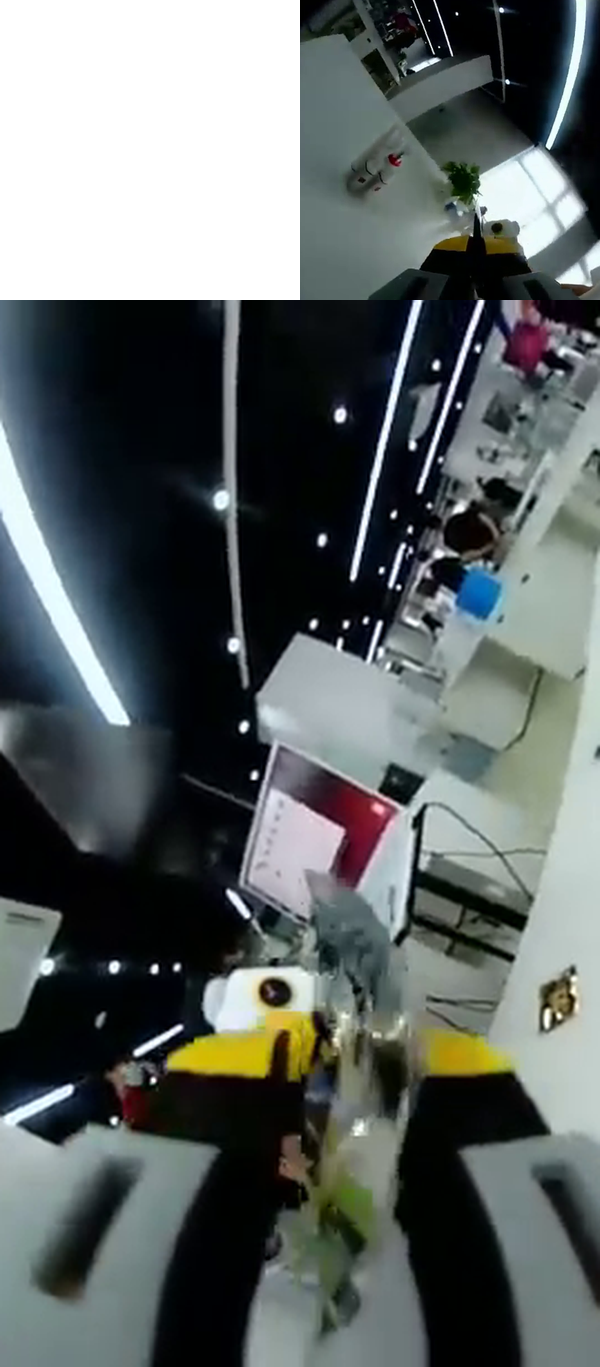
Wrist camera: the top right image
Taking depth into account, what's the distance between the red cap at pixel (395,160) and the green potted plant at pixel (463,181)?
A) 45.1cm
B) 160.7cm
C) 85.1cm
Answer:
C
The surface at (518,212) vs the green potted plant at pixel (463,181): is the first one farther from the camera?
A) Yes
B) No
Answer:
A
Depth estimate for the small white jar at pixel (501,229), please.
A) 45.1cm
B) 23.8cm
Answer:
B
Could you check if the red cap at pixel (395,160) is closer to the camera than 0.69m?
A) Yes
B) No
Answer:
A
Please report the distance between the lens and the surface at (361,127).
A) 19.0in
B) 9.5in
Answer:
A
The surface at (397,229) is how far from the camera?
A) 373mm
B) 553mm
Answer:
A
